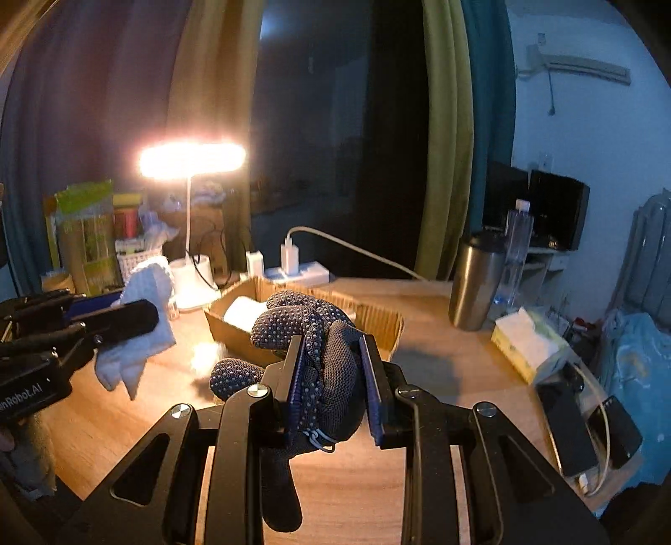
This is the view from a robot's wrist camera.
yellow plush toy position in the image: no yellow plush toy visible
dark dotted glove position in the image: (323, 348)
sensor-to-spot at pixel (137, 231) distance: 15.6 inches
